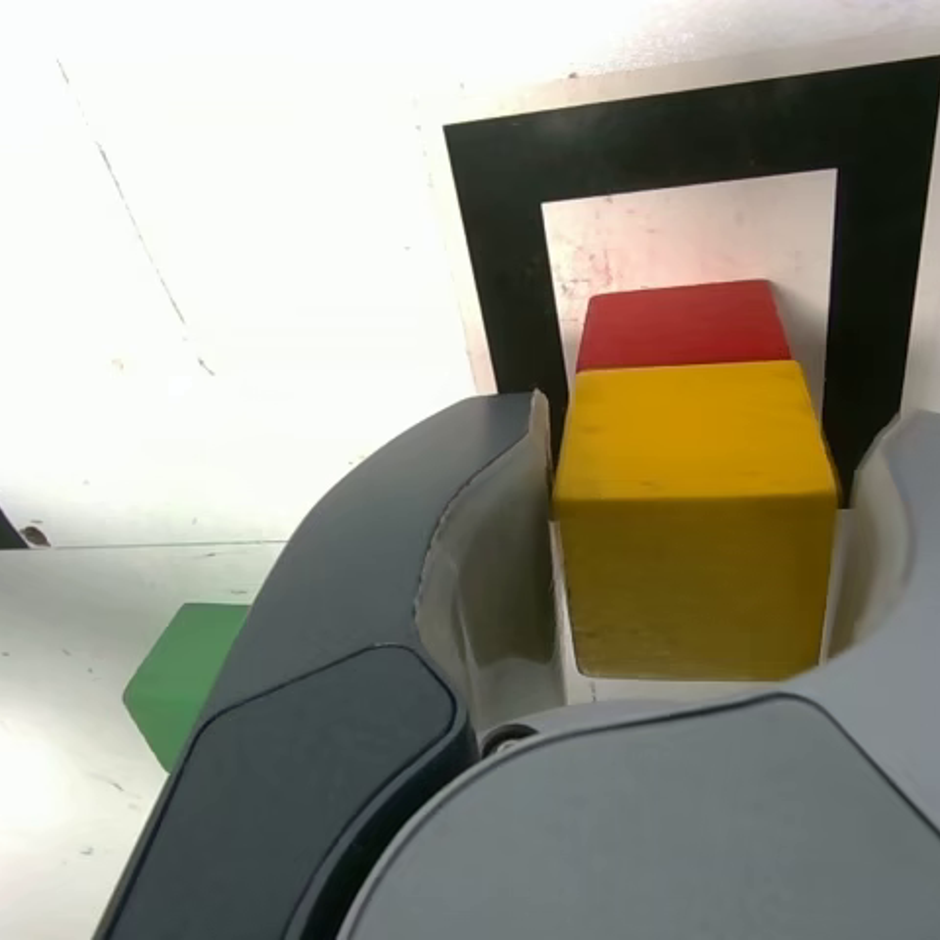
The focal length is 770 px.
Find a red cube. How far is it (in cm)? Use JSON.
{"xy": [682, 326], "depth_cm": 15.5}
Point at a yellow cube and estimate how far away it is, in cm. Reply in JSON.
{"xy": [696, 517], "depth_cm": 10.9}
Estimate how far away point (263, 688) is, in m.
0.073
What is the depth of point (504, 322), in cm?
18.3
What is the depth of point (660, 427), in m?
0.123
